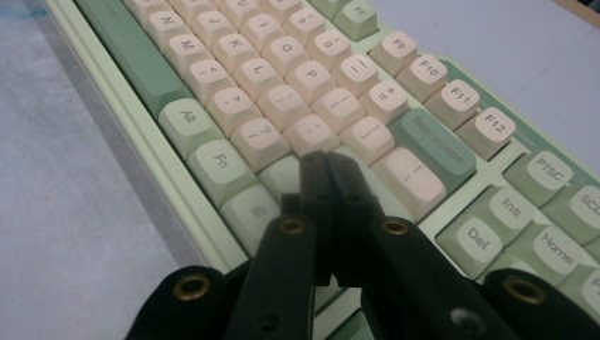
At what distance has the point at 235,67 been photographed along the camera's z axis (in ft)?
0.446

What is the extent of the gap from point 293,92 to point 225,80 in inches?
1.14

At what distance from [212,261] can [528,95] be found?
0.230m

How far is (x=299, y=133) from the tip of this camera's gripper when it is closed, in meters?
0.024

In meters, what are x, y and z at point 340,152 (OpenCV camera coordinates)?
(0.016, -0.007, 0.119)

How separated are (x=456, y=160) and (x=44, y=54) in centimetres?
20.3

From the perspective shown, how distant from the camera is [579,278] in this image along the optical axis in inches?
4.11

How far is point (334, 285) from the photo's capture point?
83 mm

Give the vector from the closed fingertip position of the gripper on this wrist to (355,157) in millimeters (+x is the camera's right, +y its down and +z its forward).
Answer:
(13, -11, 7)

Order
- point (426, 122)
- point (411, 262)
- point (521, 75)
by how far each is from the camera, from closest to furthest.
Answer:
point (411, 262)
point (426, 122)
point (521, 75)

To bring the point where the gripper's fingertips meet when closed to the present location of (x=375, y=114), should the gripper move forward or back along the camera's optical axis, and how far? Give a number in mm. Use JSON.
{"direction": "forward", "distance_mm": 20}

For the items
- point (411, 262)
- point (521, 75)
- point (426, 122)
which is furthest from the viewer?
point (521, 75)

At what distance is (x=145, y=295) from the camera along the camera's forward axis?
0.109 m

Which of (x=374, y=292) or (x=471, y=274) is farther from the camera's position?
(x=471, y=274)

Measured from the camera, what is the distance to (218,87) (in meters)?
0.127

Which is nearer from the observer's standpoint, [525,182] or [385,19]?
[525,182]

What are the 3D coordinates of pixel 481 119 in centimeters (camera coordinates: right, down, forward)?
(7.7, -2.1, 13.0)

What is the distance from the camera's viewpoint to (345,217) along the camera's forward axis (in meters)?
0.077

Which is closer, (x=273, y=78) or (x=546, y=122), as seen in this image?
(x=273, y=78)

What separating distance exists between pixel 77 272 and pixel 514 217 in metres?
0.159

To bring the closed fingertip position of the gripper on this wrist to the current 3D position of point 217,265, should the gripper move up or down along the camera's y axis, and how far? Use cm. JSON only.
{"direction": "down", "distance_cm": 2.5}

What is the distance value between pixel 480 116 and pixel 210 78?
0.377ft

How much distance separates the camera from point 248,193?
0.105 meters

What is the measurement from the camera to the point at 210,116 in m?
0.125

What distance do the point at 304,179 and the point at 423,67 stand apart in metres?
0.093

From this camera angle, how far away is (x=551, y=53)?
24.3 cm

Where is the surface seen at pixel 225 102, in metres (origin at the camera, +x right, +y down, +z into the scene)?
(-0.029, -0.027, 0.122)
